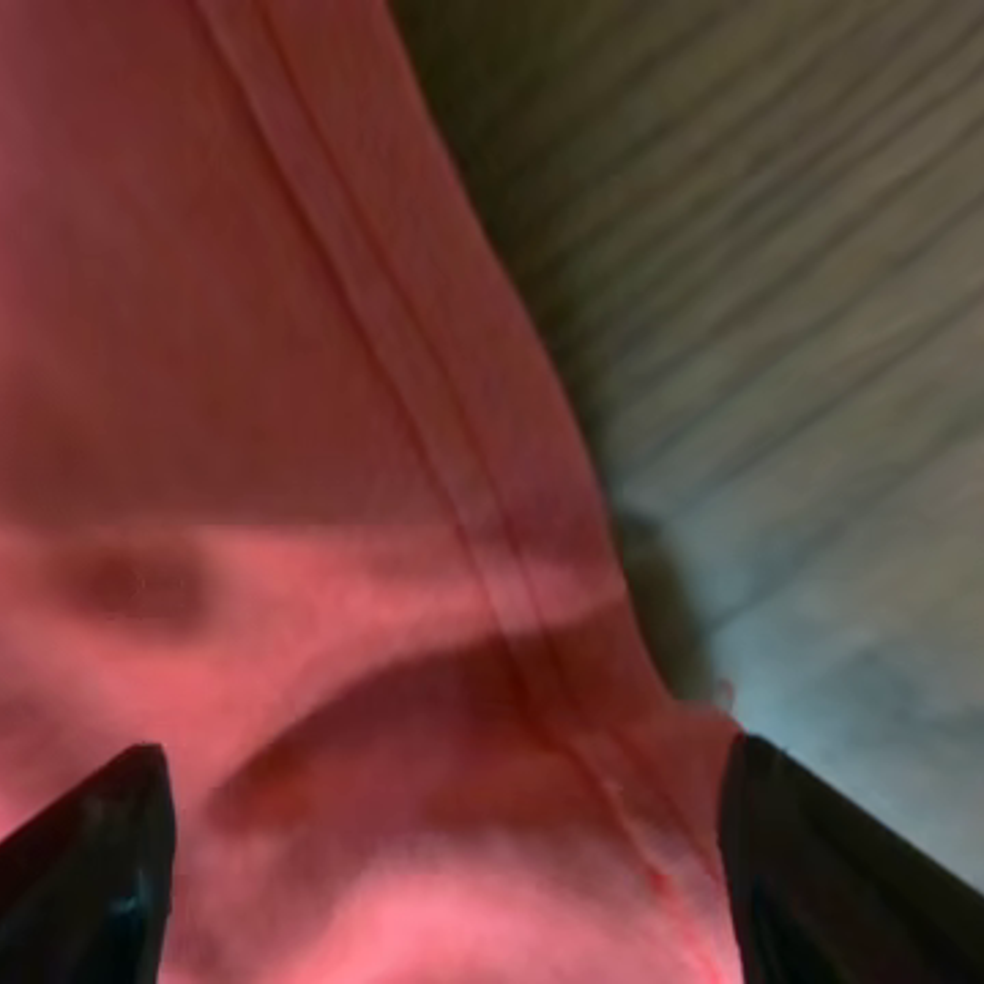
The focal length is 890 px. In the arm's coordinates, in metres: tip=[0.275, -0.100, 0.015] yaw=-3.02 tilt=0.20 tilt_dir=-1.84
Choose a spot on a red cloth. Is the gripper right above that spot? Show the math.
Red cloth: pixel (80, 466)
Spot straight below the gripper: (423, 684)
Error right in the picture ≈ -0.043 m
Error up in the picture ≈ 0.032 m
Picture right, in the arm's axes = (cos(yaw), sin(yaw)) = (cos(-3.02), sin(-3.02)) = (-0.993, -0.121)
Picture up, in the arm's axes = (-sin(yaw), cos(yaw)) = (0.121, -0.993)
Move = error right × picture right + error up × picture up = -0.043 × (-0.993, -0.121) + 0.032 × (0.121, -0.993) = (0.047, -0.027) m
Goal = tip + move = (0.275, -0.100) + (0.047, -0.027) = (0.322, -0.127) m
Length of the move = √(0.047² + (-0.027)²) = 0.054 m
Lined up (within 0.02 m)? 0.054 ≥ 0.02, so no
